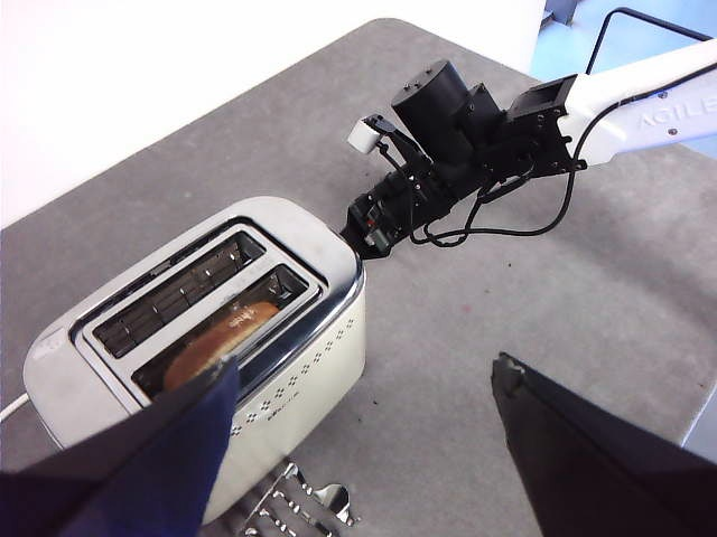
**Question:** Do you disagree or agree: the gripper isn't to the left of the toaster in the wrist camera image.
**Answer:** Agree

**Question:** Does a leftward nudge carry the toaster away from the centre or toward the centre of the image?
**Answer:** Away from the centre

